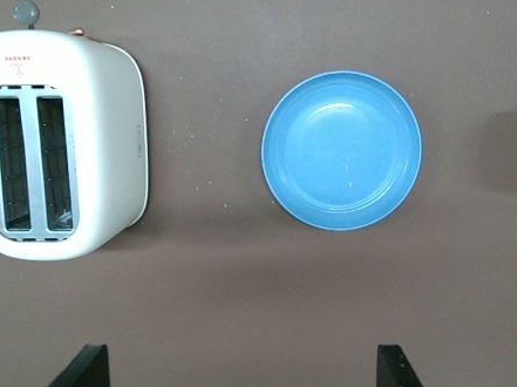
**Question:** Fingertips to the blue plate near <341, 142>, what's the distance? In m, please.
**Answer:** 0.440

**Question:** My fingers vs the white toaster near <54, 160>: how far apart, left to right? In m, please. Count right as positive.
**Answer:** -0.209

**Question:** In the gripper's frame of reference, is the white toaster near <54, 160> up or down from the jaws' axis, and how much? In m, please. Use signs: + is up.
**Answer:** 0.059

